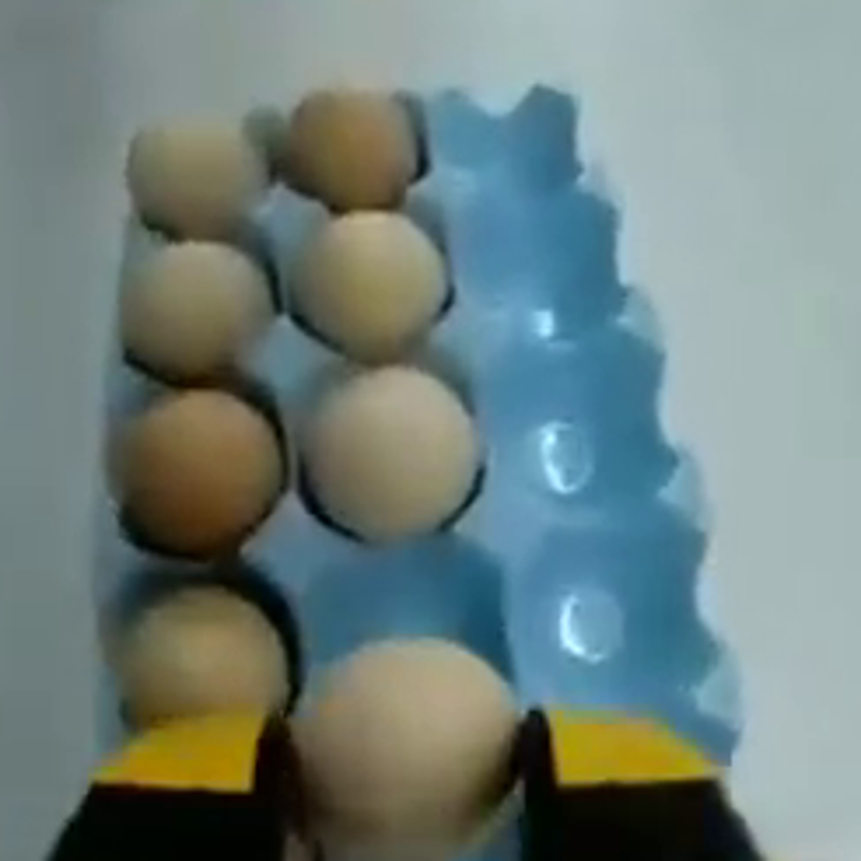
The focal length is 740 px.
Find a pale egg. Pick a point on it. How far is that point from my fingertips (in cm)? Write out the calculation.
Where the fingertips would meet: pixel (464, 668), depth ≈ 12.8 cm
Pale egg: pixel (197, 295), depth ≈ 17.6 cm
Forward = object depth - fingertip depth = 17.6 - 12.8 = 4.8 cm
Right of the fingertips ≈ -6.2 cm
Down from the fingertips ≈ -7.3 cm
Total distance = √(forward² + right² + down²) = √(4.8² + (-6.2)² + (-7.3)²) = 10.7 cm
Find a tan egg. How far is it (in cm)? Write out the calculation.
Location: (369, 274)
Edges: (317, 231), (421, 335)
Apparent size = √((421 - 317)² + (335 - 231)²) = 147 px
Actual size ≈ 3.7 cm
Depth = focal length × actual size / apparent size = 740 × 3.7 / 147 = 18.6 cm
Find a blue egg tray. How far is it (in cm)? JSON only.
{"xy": [561, 575], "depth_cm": 16.0}
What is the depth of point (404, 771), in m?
0.092
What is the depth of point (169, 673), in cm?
13.4
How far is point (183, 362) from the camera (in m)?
0.176
